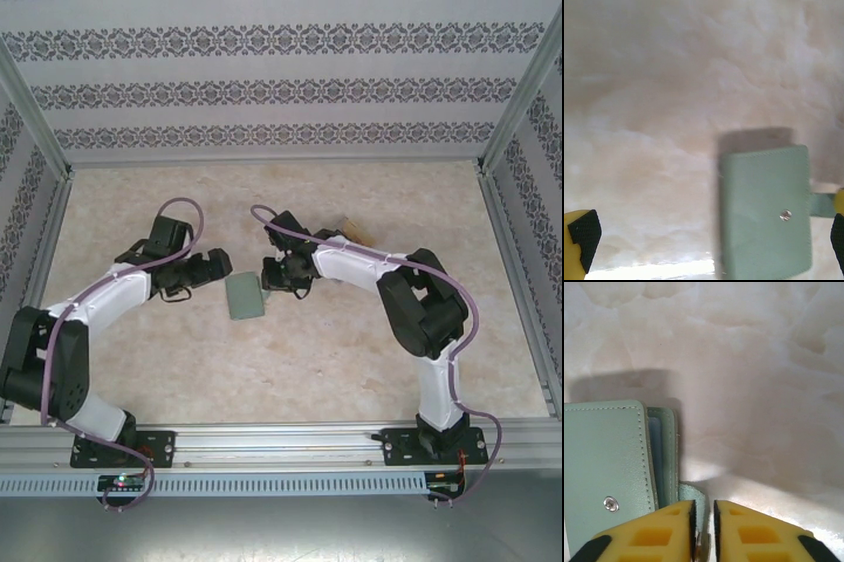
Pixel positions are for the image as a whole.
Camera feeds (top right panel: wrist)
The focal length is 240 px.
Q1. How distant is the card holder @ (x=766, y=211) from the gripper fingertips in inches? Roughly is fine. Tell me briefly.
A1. From the fingertips, the distance to the card holder @ (x=766, y=211) comes to 4 inches.

